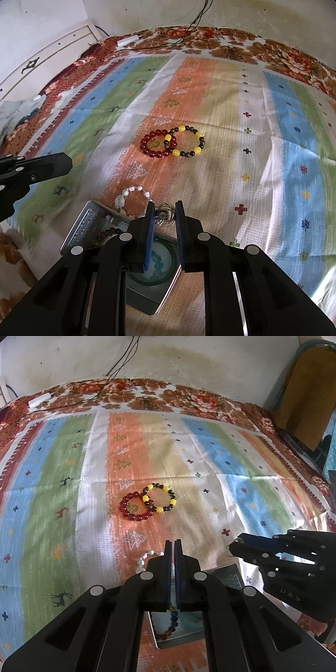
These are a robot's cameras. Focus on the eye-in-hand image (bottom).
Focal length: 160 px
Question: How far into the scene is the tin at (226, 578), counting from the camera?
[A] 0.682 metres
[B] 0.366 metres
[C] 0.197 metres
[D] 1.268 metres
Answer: C

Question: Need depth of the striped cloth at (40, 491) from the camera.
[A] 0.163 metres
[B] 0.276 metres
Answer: B

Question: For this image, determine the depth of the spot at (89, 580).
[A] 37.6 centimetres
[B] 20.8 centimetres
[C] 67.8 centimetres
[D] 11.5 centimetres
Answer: B

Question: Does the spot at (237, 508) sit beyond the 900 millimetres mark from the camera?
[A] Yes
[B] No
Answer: B

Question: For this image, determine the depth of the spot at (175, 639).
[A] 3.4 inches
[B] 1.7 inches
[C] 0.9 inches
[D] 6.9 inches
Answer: D

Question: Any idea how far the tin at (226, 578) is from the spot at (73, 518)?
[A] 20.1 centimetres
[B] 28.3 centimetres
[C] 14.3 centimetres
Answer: B

